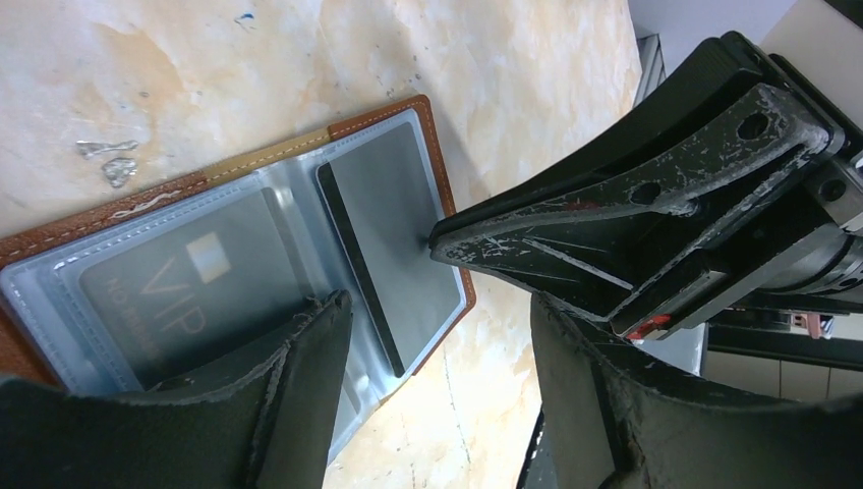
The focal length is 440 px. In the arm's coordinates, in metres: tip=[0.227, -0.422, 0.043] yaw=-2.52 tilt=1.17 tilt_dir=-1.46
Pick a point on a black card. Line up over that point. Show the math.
Black card: at (195, 290)
Where the gripper would land: (381, 298)
Gap right in the image ≈ -0.067 m
Gap up in the image ≈ 0.005 m
Image right, in the arm's axes = (cos(yaw), sin(yaw)) = (cos(-2.52), sin(-2.52)) = (-0.813, -0.582)
Image up, in the arm's axes = (-sin(yaw), cos(yaw)) = (0.582, -0.813)
Move = gap right × image right + gap up × image up = -0.067 × (-0.813, -0.582) + 0.005 × (0.582, -0.813) = (0.057, 0.035) m
Goal = tip + move = (0.227, -0.422) + (0.057, 0.035) = (0.284, -0.387) m
Distance to move = √(0.057² + 0.035²) = 0.067 m
Already lined up (within 0.02 m)? 0.067 ≥ 0.02, so no
